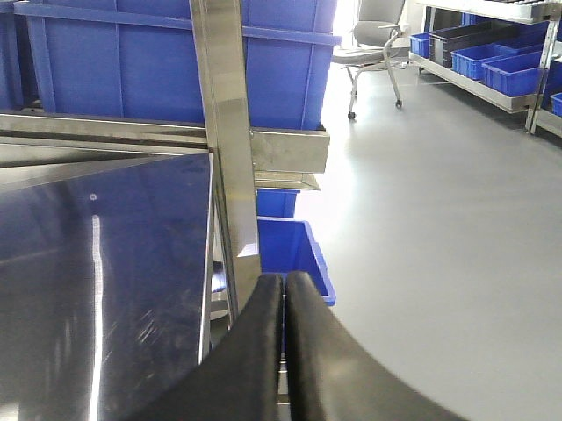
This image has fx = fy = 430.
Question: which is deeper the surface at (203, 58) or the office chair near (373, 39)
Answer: The office chair near (373, 39)

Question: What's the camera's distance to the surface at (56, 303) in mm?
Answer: 340 millimetres

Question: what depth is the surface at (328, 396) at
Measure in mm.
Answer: 63 millimetres

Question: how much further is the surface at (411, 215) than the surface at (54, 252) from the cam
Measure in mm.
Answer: 1535 millimetres

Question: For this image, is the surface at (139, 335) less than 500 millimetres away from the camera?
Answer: Yes

